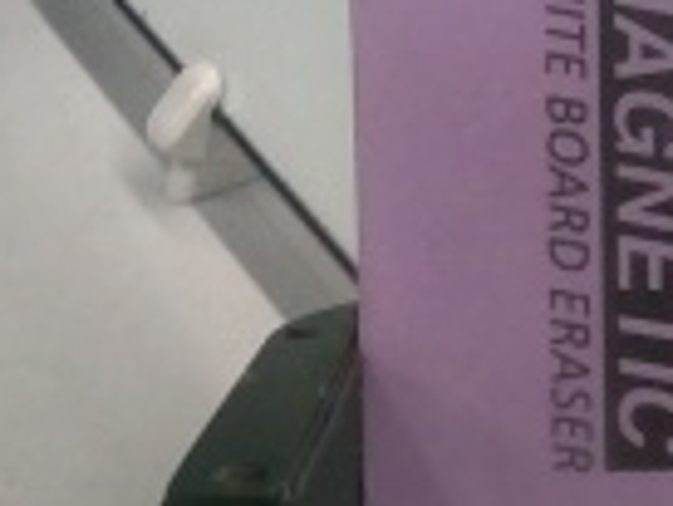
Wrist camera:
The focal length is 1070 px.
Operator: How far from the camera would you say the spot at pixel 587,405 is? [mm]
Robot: roughly 88 millimetres
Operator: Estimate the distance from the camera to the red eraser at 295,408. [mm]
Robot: not in the image
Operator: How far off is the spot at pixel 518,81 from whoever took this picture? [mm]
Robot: roughly 86 millimetres
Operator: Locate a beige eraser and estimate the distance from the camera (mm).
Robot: not in the image
